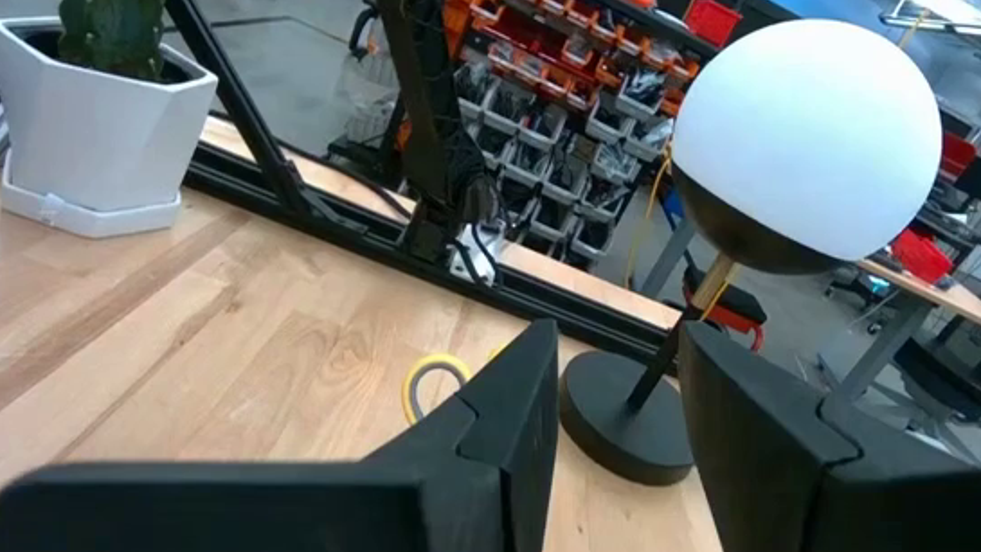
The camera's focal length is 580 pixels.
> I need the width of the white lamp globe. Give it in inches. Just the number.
7.2
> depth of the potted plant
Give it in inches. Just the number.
16.7
